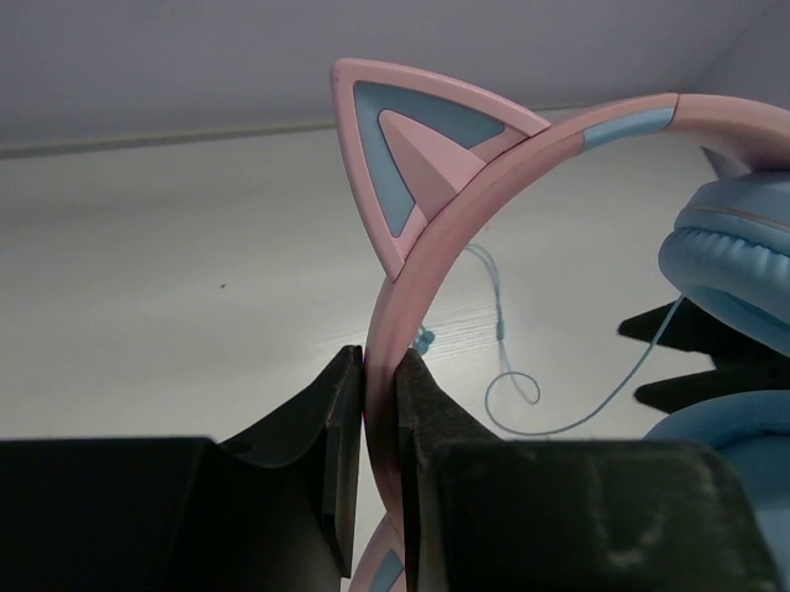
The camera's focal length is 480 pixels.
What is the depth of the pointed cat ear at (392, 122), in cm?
11.4
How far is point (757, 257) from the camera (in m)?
0.128
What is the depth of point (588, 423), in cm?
60.5
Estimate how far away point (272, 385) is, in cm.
54.1
